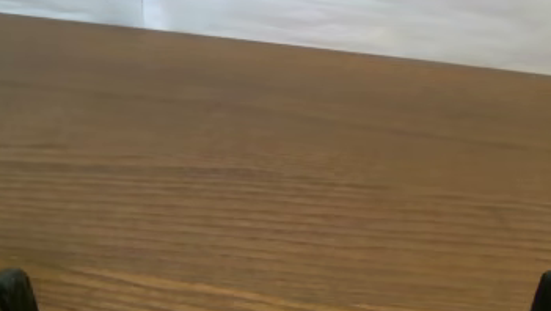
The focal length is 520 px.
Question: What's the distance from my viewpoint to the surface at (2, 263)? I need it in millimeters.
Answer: 321 mm

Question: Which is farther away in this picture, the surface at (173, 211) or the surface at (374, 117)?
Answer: The surface at (374, 117)

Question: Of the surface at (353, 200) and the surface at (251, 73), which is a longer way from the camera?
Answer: The surface at (251, 73)

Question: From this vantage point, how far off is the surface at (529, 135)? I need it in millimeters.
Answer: 496 mm

